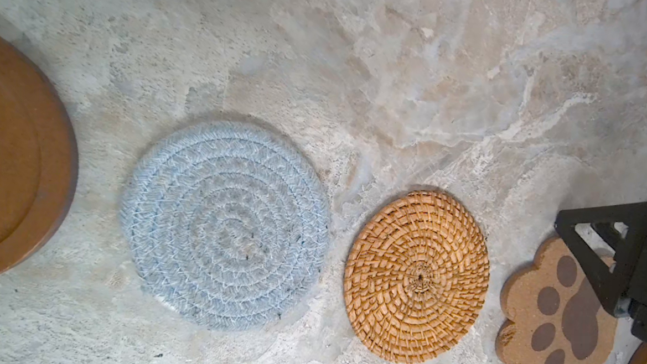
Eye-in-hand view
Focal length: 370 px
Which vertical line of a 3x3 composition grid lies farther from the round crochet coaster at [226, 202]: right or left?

right

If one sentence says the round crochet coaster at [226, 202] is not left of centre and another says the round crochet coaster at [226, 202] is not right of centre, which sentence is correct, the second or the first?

the second

